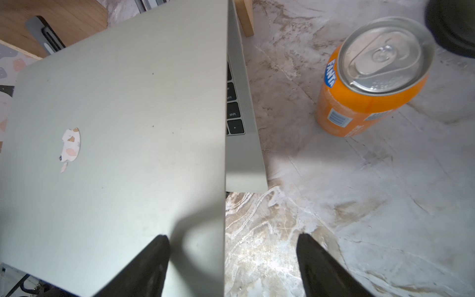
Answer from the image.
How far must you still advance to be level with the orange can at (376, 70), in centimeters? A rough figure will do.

Estimated 6 cm.

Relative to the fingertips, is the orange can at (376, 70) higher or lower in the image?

The orange can at (376, 70) is higher in the image.

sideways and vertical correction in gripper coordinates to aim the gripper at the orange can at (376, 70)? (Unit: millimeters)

It's 99 mm to the right and 81 mm up in the gripper's frame.

